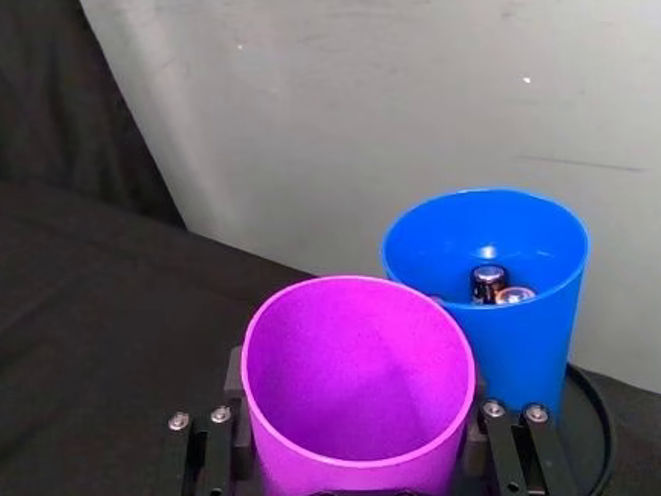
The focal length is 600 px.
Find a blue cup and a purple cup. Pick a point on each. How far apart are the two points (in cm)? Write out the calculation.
Blue cup: at (517, 230), depth ≈ 22.0 cm
Purple cup: at (358, 368), depth ≈ 16.2 cm
Offset in the image plane ≈ 7.0 cm
Depth offset = 22.0 − 16.2 = 5.8 cm
Straight-line distance = √(offset in the image plane² + depth offset²) = √(7.0² + 5.8²) = 9.1 cm
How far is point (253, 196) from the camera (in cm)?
102.7
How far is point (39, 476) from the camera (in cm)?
37.2
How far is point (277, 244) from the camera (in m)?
1.060
